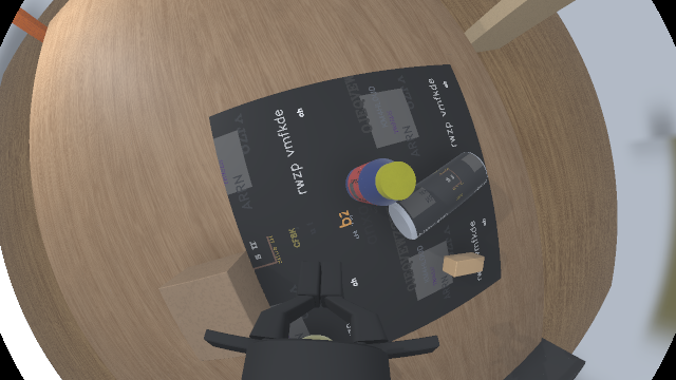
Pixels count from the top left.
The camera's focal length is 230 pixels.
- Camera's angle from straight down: 9°
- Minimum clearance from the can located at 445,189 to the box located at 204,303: 178 mm
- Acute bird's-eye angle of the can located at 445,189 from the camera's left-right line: 30°
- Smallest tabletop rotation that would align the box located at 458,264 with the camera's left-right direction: 2°
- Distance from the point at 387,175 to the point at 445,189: 109 mm
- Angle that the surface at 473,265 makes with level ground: 1°
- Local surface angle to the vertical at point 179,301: 90°
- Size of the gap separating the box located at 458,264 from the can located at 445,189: 66 mm
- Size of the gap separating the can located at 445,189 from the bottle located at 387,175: 12 mm
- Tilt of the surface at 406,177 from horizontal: 0°
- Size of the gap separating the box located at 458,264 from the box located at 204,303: 241 mm
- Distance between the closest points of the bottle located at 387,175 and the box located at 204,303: 143 mm
